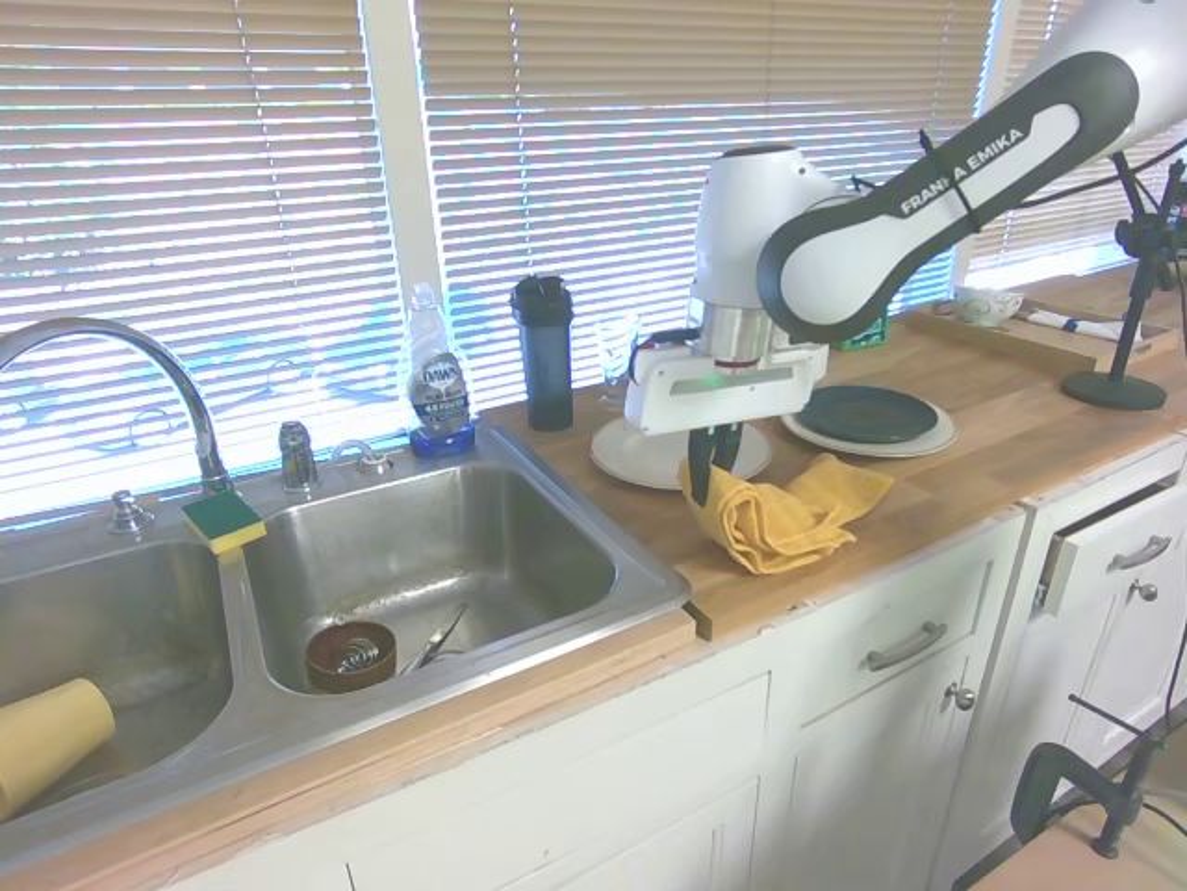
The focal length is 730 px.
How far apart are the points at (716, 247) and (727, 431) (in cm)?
19.5
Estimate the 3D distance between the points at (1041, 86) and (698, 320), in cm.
30.5
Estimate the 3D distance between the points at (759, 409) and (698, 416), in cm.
7.2
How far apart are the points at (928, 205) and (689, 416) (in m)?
0.285
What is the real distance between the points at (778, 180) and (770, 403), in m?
0.225
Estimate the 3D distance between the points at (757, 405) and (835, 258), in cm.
23.5
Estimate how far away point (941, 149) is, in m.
0.498
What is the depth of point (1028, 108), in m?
0.471
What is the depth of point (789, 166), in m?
0.612
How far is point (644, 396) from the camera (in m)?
0.683
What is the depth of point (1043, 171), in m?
0.480
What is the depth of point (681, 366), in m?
0.683
